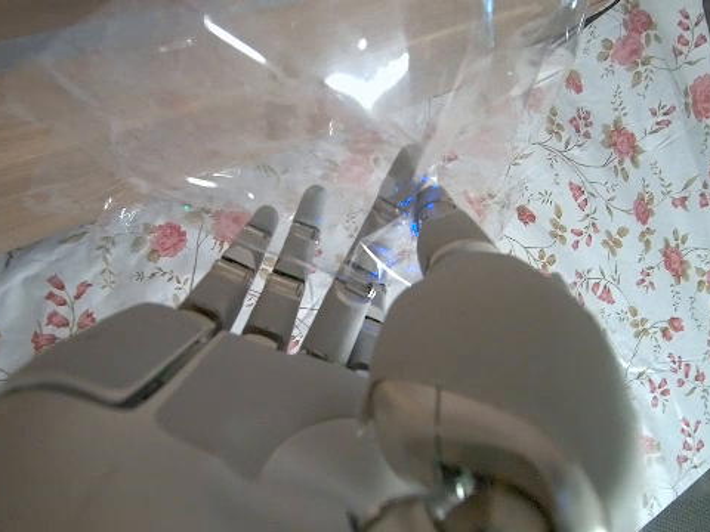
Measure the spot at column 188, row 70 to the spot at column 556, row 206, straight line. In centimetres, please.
62.0 centimetres

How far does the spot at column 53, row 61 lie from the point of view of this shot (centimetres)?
18.7 centimetres

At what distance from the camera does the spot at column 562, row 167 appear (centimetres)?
62.5 centimetres

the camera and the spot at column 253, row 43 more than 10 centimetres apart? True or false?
true

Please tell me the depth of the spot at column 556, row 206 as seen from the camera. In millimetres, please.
617 millimetres

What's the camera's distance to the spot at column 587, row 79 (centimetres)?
64.7 centimetres

